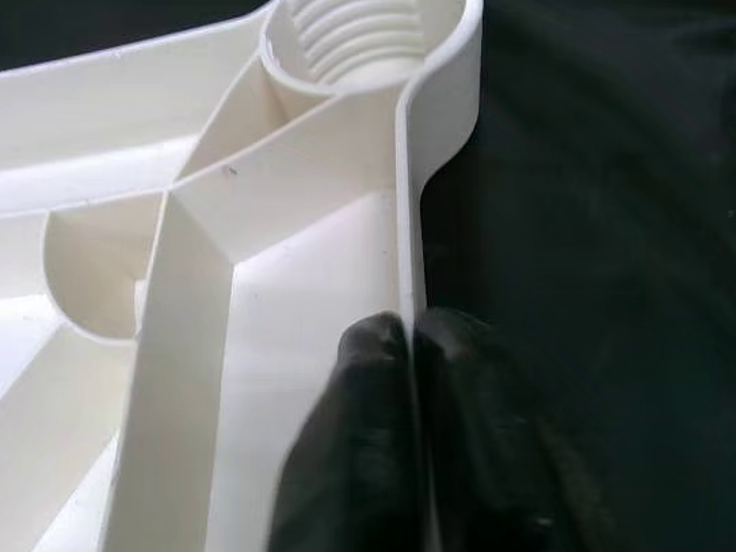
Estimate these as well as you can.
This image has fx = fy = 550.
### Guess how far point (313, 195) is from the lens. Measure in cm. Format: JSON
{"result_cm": 14.4}

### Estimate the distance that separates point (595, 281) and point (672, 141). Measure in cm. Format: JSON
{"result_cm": 5.3}

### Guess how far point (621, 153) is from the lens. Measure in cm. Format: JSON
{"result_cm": 15.5}

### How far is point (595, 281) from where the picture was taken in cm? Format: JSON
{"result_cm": 13.5}

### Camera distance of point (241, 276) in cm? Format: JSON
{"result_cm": 15.0}

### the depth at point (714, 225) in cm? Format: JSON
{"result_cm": 13.7}

